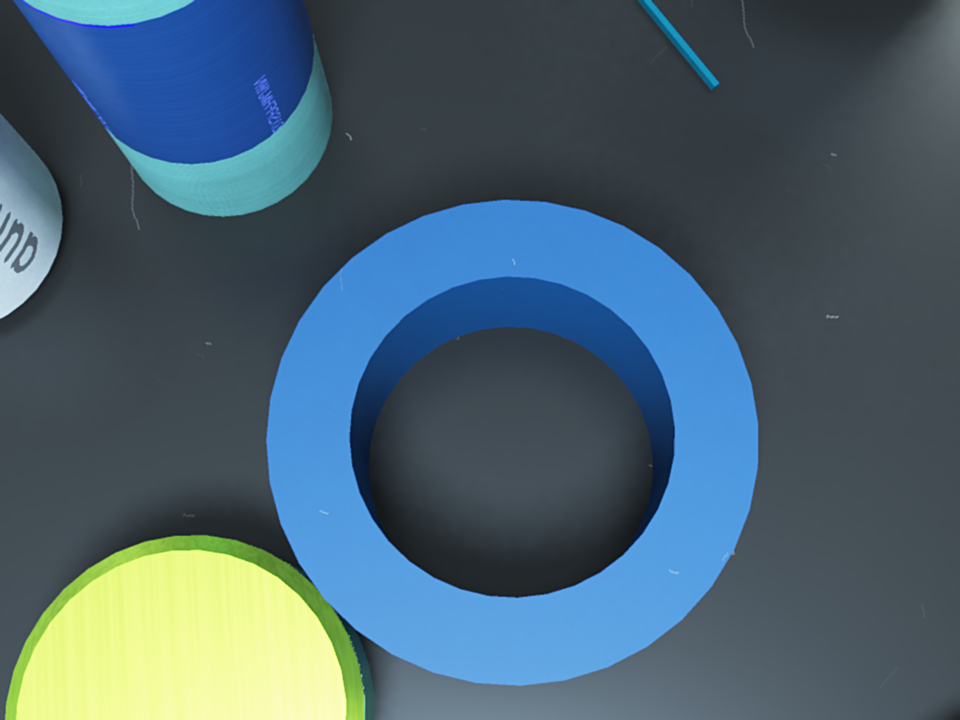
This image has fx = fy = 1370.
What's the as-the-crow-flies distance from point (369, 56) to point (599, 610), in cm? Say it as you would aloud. eighteen centimetres
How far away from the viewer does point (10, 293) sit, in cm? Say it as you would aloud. thirty-six centimetres
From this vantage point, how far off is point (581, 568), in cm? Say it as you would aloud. thirty-six centimetres
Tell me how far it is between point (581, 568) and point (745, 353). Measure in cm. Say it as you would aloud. seven centimetres
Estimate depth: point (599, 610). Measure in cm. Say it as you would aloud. thirty-one centimetres
